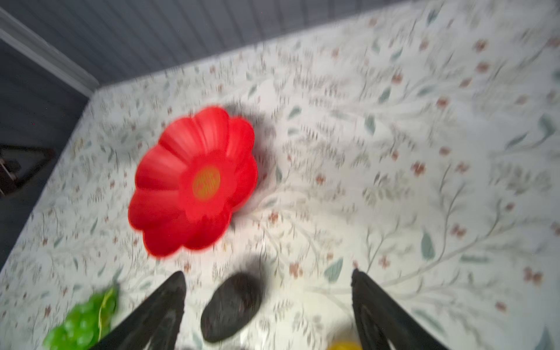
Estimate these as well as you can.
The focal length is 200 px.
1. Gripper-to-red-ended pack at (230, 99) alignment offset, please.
red-ended pack not visible
